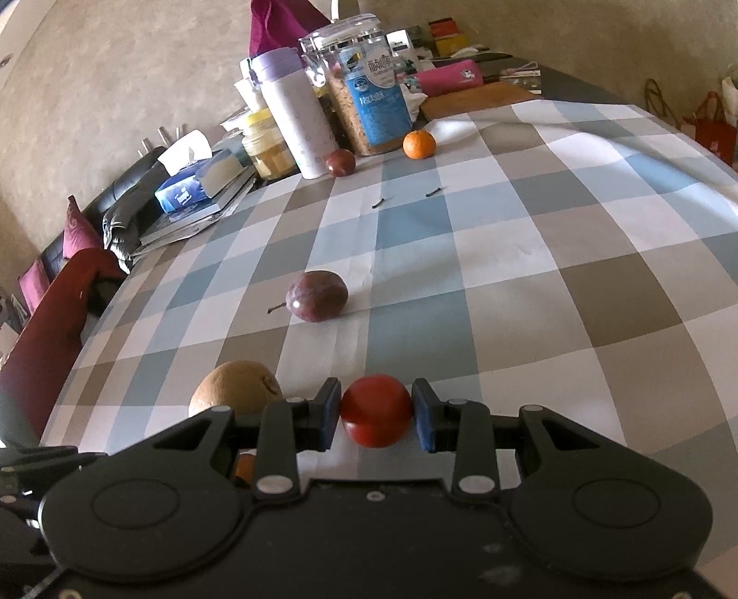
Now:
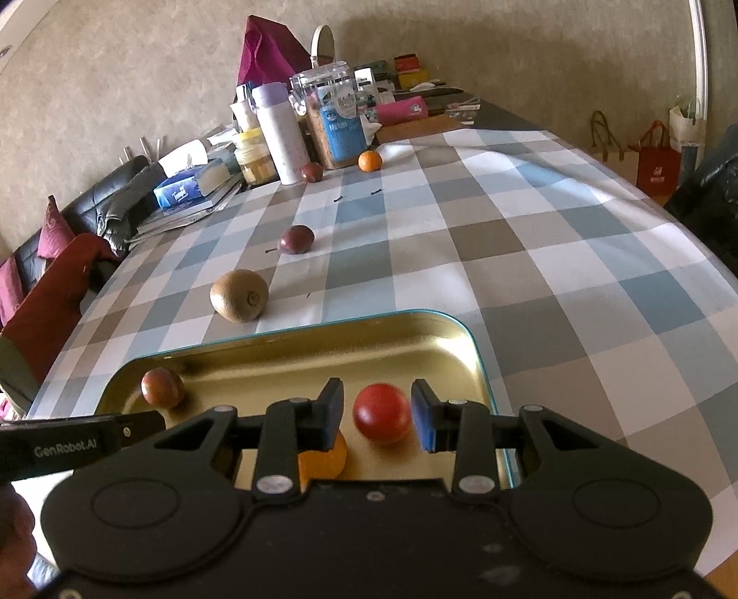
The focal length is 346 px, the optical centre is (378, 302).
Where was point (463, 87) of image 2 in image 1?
[510, 52]
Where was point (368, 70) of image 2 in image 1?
[402, 32]
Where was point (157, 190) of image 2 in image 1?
[159, 193]
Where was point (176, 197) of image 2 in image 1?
[179, 201]
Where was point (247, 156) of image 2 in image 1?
[257, 145]
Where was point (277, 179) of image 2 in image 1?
[297, 171]
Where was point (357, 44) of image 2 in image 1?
[385, 10]
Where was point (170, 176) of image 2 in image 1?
[173, 175]
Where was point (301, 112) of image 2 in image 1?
[319, 82]
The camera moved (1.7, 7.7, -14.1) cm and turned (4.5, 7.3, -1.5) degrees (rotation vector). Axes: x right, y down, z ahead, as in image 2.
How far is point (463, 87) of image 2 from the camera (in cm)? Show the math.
Match in image 1: (510, 52)
Lens distortion: too large to triangulate
Estimated depth ≈ 143.7 cm
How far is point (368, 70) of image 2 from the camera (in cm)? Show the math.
Match in image 1: (402, 32)
Lens distortion: too large to triangulate
Estimated depth ≈ 78.7 cm
